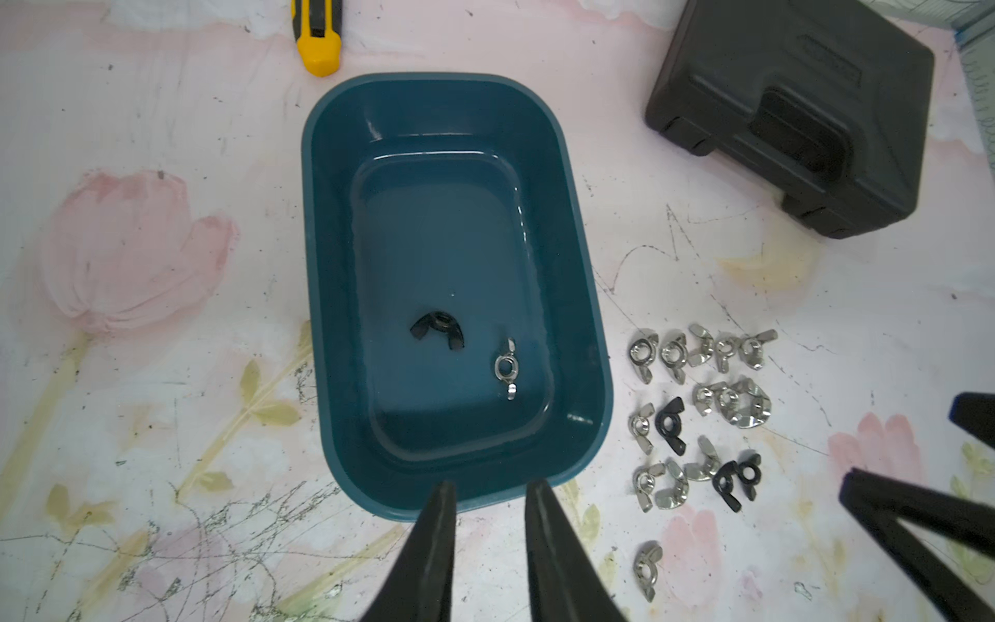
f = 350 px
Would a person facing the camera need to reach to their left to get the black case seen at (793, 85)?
yes
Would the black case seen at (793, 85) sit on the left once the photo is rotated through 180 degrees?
yes
